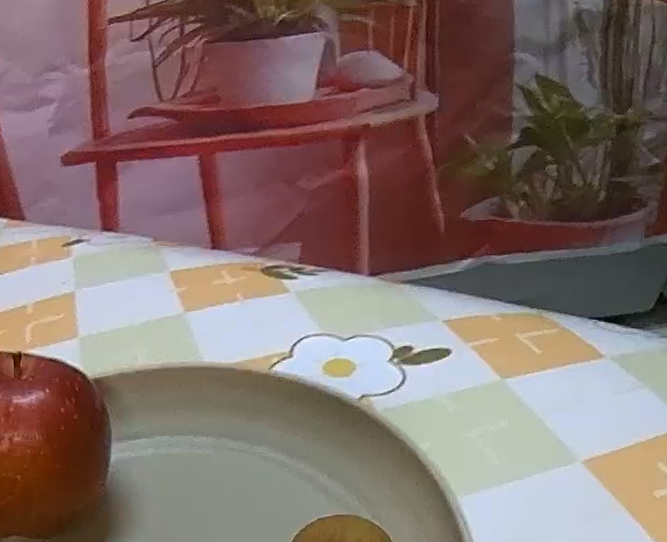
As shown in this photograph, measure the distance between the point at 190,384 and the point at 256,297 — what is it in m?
0.116

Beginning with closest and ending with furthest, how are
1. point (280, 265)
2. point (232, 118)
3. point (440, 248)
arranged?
point (280, 265), point (232, 118), point (440, 248)

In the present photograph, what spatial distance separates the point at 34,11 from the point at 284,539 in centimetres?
71.0

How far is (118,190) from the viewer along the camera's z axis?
83.0cm

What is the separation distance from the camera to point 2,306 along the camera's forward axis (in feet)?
1.225

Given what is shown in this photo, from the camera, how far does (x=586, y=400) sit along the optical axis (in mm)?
266

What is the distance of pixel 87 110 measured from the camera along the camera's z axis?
2.539ft

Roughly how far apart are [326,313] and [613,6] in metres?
0.796

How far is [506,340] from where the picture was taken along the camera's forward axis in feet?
1.013

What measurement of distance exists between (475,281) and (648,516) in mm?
839

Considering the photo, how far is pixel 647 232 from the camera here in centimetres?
107.9

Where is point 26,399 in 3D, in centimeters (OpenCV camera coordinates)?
(-9.0, 3.4, 18.7)

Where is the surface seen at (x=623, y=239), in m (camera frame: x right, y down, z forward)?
(0.471, -0.069, 1.072)

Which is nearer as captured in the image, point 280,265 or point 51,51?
point 280,265

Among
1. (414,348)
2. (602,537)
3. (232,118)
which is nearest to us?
(602,537)

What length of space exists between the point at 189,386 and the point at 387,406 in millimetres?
78

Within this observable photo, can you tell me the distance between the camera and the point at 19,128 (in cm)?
75.0

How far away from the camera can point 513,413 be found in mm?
261

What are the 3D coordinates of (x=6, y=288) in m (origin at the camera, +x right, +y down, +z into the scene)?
(-0.202, 0.002, 0.398)

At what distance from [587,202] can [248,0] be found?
1.907ft

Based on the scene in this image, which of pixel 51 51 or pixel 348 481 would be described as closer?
pixel 348 481

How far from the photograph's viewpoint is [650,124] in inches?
38.75

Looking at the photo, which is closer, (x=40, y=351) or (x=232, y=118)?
(x=40, y=351)
